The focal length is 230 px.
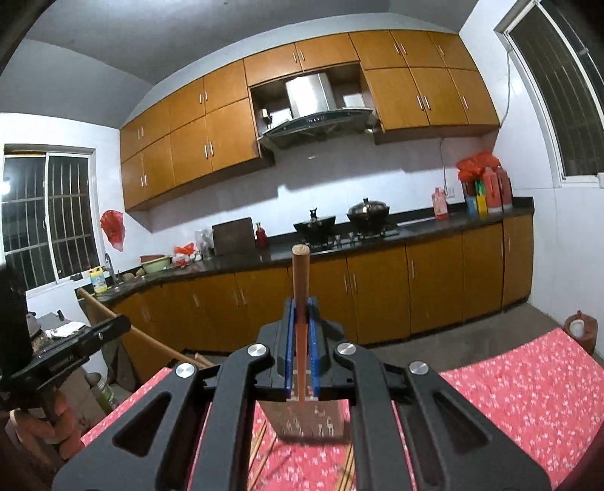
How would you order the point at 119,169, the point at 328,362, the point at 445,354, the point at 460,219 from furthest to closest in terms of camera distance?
the point at 119,169
the point at 460,219
the point at 445,354
the point at 328,362

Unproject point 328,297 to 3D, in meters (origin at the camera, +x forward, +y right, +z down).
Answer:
(1.479, 0.172, 0.334)

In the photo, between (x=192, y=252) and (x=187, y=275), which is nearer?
(x=187, y=275)

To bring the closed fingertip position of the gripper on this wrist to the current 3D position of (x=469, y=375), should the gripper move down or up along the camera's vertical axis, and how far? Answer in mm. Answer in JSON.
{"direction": "down", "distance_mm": 254}

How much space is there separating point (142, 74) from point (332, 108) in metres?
1.93

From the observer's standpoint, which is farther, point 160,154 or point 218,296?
point 160,154

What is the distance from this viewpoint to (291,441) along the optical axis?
0.32 meters

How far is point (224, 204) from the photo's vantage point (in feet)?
6.99

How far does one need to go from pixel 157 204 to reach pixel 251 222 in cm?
118.4

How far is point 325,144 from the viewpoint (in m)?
1.88

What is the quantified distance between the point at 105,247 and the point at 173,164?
1067mm

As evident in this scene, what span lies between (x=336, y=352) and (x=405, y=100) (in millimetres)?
1849

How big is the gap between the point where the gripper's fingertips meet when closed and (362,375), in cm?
6.7

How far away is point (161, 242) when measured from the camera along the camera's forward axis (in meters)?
2.34

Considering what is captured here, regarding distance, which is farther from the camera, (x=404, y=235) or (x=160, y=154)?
(x=160, y=154)

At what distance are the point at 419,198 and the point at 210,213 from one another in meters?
1.96

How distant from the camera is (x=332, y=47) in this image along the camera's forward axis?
4.438ft

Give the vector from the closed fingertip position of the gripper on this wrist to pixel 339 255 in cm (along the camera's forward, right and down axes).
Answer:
(129.6, 23.5, 2.8)

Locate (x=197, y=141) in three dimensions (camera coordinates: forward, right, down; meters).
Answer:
(1.676, -0.871, -0.870)

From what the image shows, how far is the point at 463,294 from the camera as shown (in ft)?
4.31

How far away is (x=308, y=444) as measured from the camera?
312 millimetres

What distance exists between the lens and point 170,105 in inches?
65.47

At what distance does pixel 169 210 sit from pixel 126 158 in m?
0.81

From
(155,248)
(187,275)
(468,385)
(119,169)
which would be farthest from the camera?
(155,248)

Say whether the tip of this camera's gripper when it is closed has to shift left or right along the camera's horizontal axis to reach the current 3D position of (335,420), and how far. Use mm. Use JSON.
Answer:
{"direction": "right", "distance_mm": 53}

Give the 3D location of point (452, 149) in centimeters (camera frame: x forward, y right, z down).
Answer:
(166.3, 137.5, -86.9)

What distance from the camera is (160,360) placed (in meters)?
1.50
